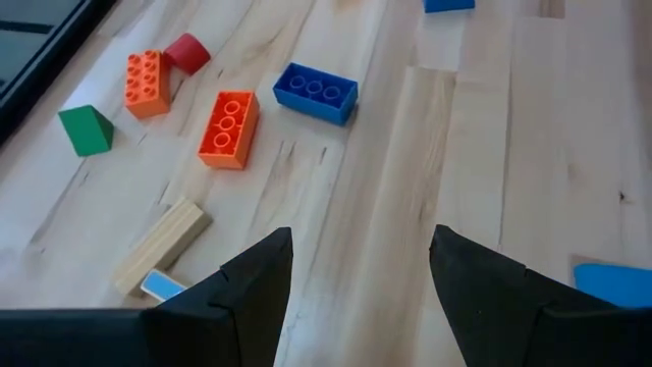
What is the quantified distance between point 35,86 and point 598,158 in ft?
1.690

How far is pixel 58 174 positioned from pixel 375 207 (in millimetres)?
281

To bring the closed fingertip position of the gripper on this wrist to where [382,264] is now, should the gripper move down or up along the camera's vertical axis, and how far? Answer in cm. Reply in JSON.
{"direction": "down", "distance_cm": 3.4}

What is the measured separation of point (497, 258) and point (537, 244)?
0.561ft

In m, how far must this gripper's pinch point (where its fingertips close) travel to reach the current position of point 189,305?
0.061

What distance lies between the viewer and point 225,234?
248mm

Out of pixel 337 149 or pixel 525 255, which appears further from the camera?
pixel 337 149

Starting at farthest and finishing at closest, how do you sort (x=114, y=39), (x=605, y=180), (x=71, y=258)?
(x=114, y=39), (x=71, y=258), (x=605, y=180)

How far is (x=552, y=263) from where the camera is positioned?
8.36 inches

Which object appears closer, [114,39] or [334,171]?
[334,171]

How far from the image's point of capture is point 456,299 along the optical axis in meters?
0.087

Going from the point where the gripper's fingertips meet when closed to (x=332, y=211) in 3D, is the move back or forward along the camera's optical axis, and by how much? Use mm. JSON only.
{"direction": "forward", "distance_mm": 136}

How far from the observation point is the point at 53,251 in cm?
25.8

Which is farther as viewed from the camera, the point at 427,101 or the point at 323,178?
the point at 427,101

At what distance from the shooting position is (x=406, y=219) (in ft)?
0.777

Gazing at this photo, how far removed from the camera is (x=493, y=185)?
0.241 meters

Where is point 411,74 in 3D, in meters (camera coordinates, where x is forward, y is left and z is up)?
(0.295, -0.073, 0.100)

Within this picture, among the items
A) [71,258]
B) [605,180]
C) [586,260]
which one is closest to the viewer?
[586,260]

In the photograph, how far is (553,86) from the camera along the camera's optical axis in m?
0.273

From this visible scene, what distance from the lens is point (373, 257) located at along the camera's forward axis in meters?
0.228

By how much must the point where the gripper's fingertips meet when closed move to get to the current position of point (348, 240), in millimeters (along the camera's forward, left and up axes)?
(125, -4, -19)

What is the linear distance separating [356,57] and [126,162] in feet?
0.750

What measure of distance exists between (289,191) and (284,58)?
5.69 inches

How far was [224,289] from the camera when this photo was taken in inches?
2.59

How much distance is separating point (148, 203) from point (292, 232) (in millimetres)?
125

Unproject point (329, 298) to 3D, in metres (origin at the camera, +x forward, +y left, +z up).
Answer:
(0.219, 0.000, -0.074)

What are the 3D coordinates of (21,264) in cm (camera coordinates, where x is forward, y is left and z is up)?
(25.6, 24.0, -6.1)
